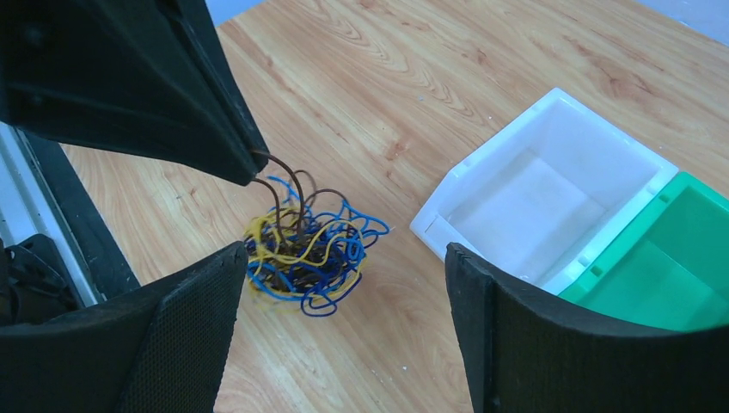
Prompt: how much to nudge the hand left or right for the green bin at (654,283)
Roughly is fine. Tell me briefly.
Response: Probably 27cm right.

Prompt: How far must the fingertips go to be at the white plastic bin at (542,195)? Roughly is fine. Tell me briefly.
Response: It measures 29cm.

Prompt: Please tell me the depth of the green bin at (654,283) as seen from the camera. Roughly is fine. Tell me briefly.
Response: I'd estimate 33cm.

